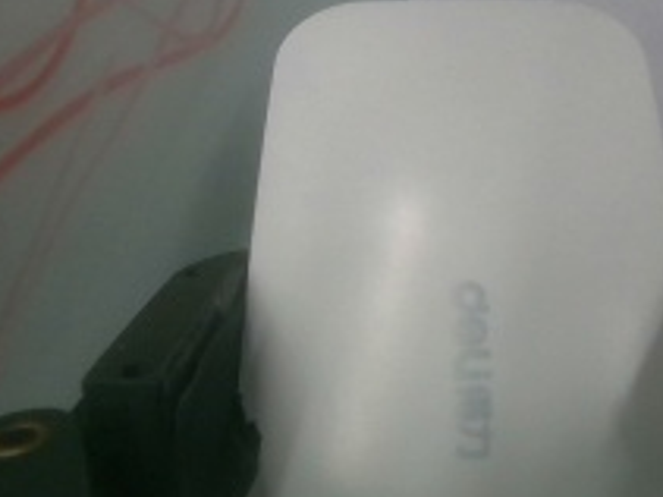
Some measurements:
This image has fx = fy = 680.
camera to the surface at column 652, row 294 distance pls roughly 8.2 centimetres
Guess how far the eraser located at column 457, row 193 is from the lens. roughly 8.7 centimetres
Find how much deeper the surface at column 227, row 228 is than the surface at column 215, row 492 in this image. roughly 7.3 centimetres
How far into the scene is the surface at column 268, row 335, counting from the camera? roughly 8.5 centimetres
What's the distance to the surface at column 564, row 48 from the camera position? roughly 9.5 centimetres
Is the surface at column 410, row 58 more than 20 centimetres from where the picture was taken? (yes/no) no
